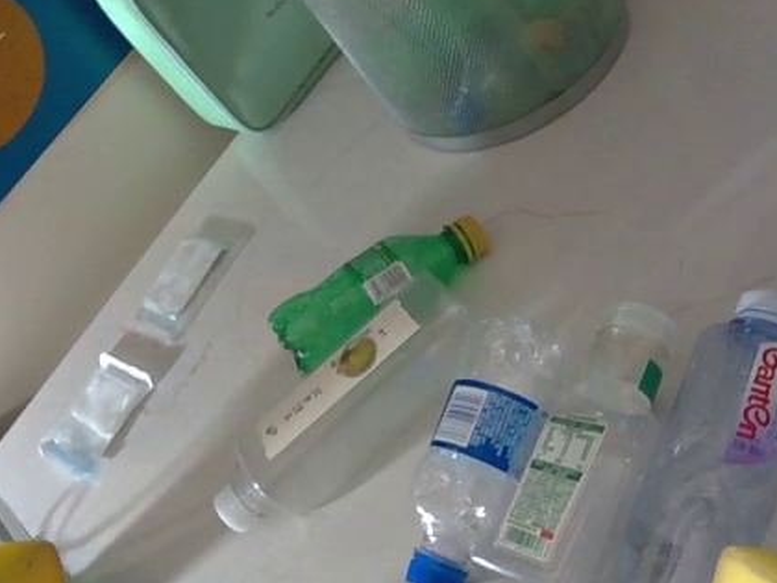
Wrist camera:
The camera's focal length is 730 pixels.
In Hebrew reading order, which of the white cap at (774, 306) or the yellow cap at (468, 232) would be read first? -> the white cap
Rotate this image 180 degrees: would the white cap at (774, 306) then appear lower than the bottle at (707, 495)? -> yes
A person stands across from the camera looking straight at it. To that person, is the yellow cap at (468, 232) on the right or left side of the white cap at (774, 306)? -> right
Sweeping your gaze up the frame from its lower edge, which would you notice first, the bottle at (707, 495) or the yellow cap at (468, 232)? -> the bottle
